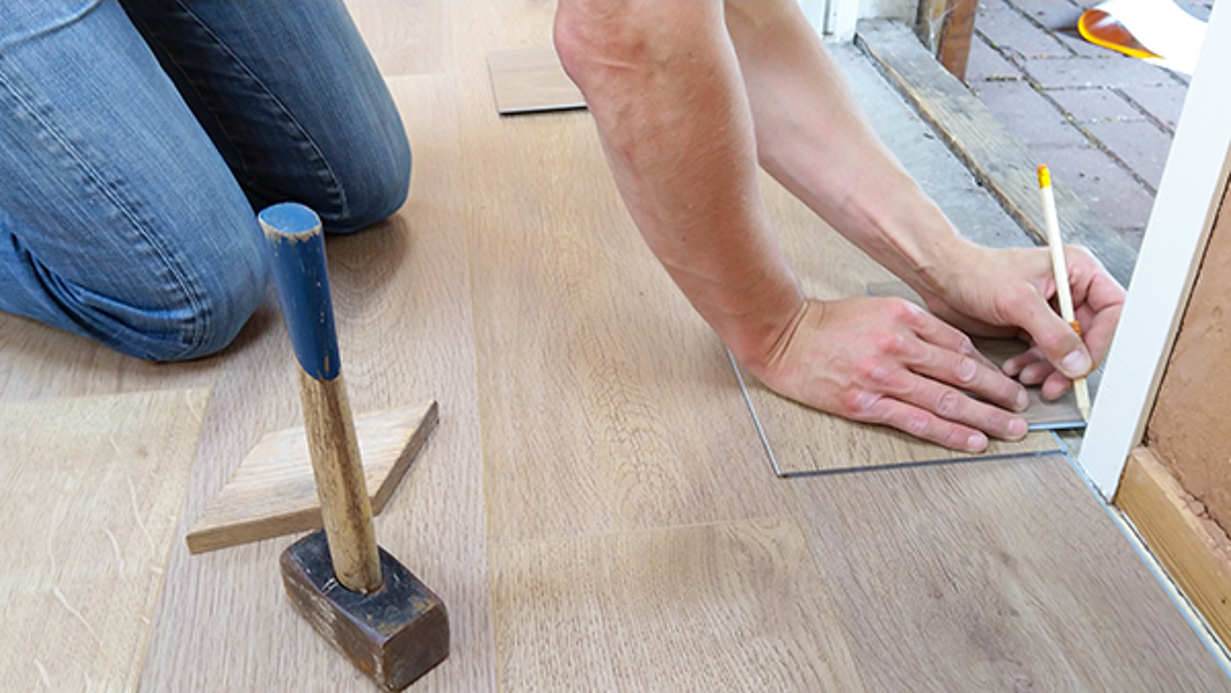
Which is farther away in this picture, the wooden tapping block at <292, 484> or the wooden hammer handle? the wooden tapping block
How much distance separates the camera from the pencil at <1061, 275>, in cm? 101.9 cm
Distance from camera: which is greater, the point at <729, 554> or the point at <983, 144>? the point at <983, 144>
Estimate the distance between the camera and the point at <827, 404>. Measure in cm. 101.9 cm
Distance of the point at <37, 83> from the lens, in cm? 101.5 cm
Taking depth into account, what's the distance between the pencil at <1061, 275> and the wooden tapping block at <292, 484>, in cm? 49.8 cm
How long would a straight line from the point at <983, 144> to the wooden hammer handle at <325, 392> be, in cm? 73.9 cm
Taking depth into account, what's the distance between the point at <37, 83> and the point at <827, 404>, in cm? 54.0 cm
